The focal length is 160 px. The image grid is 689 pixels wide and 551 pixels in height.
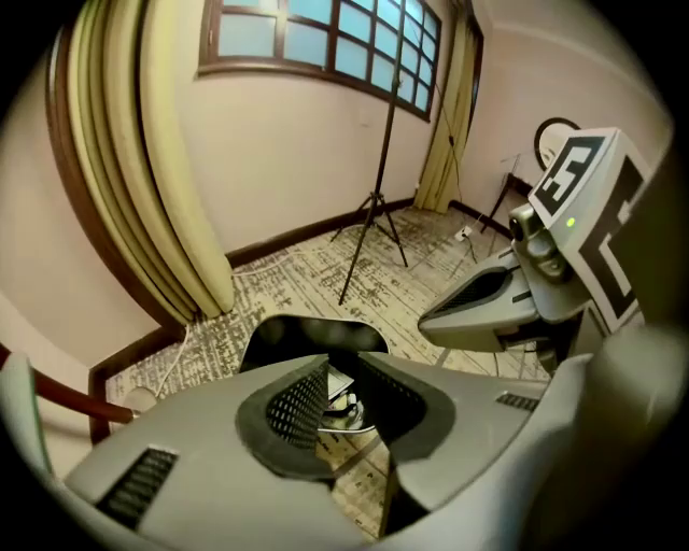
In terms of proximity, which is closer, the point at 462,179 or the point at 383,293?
the point at 383,293

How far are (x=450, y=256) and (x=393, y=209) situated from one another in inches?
30.03

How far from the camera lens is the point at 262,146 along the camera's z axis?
571 mm

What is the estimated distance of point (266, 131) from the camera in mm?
537

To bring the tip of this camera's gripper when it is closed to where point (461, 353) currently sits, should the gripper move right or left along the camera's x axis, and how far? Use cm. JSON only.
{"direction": "right", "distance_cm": 52.5}

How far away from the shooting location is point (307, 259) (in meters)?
0.930

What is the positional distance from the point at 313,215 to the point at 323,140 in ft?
1.485

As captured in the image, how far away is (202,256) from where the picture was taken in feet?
1.490

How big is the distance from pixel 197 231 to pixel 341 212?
928 millimetres

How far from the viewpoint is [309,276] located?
0.843 meters

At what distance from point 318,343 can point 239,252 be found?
704 mm

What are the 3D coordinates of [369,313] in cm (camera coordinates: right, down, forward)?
(13.3, 18.2, 71.5)

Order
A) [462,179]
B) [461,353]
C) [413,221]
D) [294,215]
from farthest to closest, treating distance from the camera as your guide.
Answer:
1. [462,179]
2. [413,221]
3. [294,215]
4. [461,353]

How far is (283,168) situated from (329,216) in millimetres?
469

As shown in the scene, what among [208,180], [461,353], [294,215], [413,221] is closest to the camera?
[208,180]

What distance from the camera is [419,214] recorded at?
1.568m

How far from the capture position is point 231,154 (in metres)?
0.510

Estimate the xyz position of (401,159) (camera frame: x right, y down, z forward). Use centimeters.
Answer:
(52.5, -98.8, 118.9)

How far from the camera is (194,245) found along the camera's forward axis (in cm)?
40.9

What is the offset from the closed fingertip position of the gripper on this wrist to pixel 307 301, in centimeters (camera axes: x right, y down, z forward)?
(-16.0, 7.7, 62.2)

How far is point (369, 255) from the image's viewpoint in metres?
1.004

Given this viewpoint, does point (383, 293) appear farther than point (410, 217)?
No

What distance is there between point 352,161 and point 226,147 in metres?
0.736

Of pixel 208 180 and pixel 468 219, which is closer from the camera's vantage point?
pixel 208 180

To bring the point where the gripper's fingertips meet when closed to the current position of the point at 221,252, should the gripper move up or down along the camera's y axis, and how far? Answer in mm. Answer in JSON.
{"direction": "up", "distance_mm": 154}

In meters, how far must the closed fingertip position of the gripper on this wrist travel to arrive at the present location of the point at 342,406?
0.458

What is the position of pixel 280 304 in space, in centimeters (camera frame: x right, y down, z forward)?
(-27.2, 13.9, 70.7)
